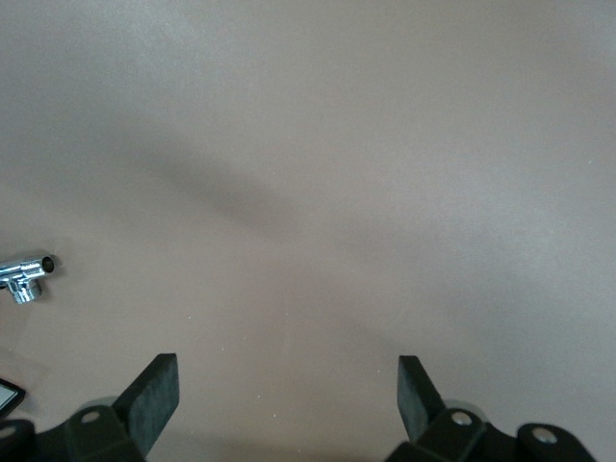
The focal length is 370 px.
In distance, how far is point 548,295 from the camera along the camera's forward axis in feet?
1.071

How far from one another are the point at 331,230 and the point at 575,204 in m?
0.203

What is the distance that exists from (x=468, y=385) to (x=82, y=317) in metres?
0.362

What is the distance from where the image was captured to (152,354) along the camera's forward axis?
13.55 inches

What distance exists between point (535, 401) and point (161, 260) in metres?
0.372

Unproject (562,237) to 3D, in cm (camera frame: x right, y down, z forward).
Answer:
(21.3, 0.2, 31.4)

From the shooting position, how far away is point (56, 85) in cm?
28.9

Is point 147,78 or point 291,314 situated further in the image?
point 291,314

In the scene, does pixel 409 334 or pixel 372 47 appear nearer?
pixel 372 47

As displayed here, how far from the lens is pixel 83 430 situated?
9.8 centimetres

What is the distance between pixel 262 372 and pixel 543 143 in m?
0.311

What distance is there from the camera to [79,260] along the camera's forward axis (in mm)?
323

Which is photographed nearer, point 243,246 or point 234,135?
point 234,135

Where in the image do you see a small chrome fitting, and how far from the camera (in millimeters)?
(26, 273), 308 millimeters

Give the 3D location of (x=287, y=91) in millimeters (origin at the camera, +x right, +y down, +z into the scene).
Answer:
(-18, -111, 289)

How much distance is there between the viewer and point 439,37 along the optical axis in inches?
10.96

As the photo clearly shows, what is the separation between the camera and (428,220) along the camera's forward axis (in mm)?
312

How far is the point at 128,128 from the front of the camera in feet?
0.973
